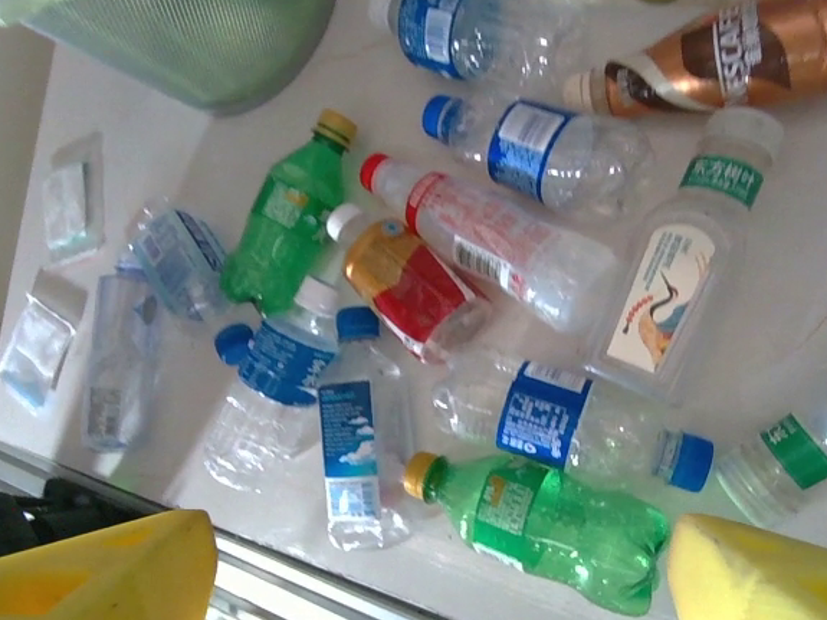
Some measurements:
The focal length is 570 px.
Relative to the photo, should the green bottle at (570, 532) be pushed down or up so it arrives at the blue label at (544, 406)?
up
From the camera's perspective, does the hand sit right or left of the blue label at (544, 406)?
left
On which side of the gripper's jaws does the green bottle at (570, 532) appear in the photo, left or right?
right
